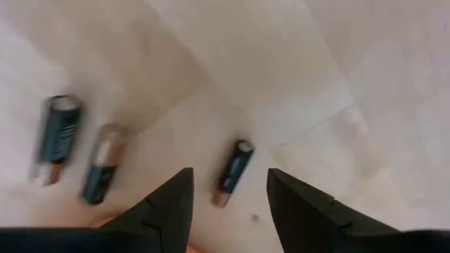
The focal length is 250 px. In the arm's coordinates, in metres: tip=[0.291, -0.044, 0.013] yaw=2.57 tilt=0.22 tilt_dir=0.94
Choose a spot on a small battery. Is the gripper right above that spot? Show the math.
Small battery: at (233, 172)
Going straight down, the gripper lands at: (231, 150)
Offset right in the image ≈ 0.001 m
Offset up in the image ≈ -0.012 m
Image right, in the arm's axes = (cos(yaw), sin(yaw)) = (cos(2.57), sin(2.57)) = (-0.841, 0.541)
Image up, in the arm's axes = (-sin(yaw), cos(yaw)) = (-0.541, -0.841)
Move = offset right × image right + offset up × image up = 0.001 × (-0.841, 0.541) + (-0.012) × (-0.541, -0.841) = (0.006, 0.011) m
Target = tip + move = (0.291, -0.044) + (0.006, 0.011) = (0.297, -0.033) m
Length of the move = √(0.006² + 0.011²) = 0.013 m
Lined up (within 0.02 m)? 0.013 < 0.02, so yes
